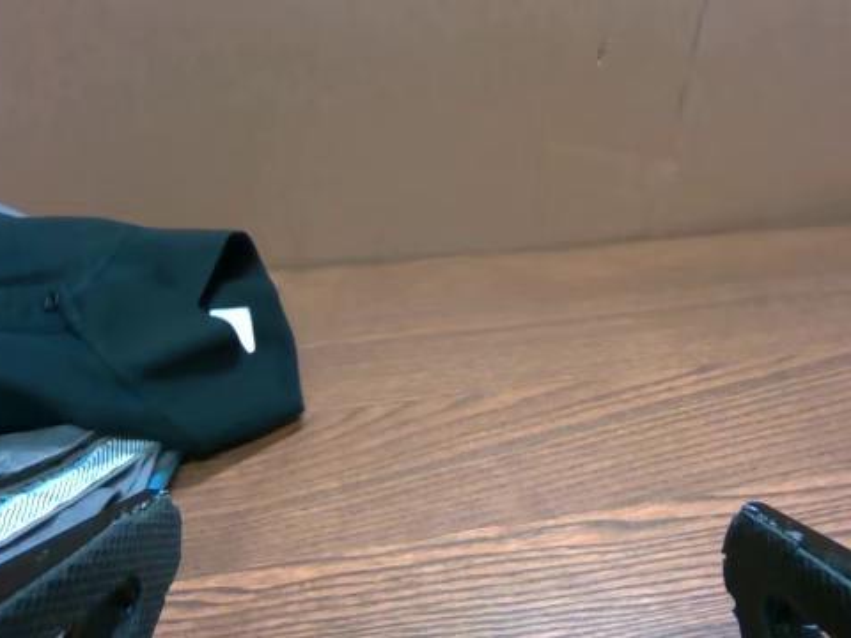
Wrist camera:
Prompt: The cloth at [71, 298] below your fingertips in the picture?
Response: no

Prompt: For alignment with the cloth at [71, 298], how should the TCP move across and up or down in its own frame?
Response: 20.9 cm left, then 5.3 cm down

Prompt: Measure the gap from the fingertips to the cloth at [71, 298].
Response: 30.2 cm

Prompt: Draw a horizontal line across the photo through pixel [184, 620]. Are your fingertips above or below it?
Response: above

